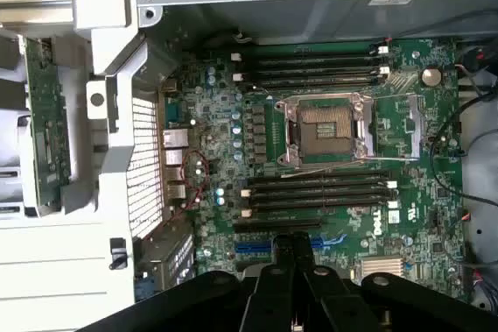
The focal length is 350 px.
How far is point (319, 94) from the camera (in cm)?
35.7
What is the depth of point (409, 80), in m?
0.357
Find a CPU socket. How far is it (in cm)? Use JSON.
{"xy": [327, 126], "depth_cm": 35.7}
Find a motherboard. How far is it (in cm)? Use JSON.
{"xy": [310, 137], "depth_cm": 35.7}
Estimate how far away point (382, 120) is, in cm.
35.9
